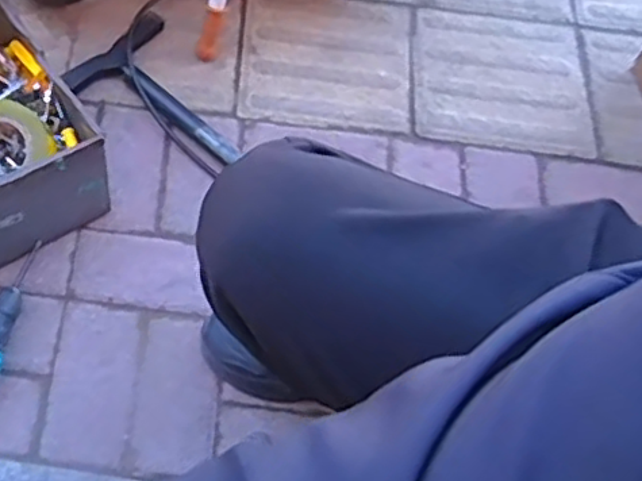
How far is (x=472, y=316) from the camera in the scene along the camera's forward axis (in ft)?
1.528

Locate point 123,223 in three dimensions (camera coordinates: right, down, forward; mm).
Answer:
(-257, -22, 962)

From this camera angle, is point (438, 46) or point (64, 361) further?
point (438, 46)

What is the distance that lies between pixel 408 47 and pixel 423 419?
3.253 ft

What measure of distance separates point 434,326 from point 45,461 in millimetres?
536

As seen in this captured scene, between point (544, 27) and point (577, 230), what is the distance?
0.851 meters

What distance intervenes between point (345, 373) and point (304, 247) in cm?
8.7

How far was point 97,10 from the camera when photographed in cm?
108.0

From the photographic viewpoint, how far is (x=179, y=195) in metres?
0.997

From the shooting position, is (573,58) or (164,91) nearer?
(164,91)

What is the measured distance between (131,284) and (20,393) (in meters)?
0.190

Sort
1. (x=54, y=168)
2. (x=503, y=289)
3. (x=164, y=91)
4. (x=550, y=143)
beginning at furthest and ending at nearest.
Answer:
(x=550, y=143) → (x=164, y=91) → (x=54, y=168) → (x=503, y=289)

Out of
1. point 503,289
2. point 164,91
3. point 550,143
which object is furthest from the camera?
point 550,143

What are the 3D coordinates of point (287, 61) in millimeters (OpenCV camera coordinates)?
(-56, -261, 1130)

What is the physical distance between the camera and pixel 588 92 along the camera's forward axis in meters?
1.206

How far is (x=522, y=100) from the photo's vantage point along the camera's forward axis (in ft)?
3.816

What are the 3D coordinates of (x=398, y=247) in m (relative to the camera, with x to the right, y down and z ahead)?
(0.040, 0.004, 0.470)

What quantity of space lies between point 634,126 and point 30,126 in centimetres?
83.0

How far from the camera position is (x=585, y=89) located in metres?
1.206

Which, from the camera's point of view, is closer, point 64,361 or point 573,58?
point 64,361

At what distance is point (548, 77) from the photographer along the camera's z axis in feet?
3.947

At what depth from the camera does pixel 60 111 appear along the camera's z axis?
944 millimetres

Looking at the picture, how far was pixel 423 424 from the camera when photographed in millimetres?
259
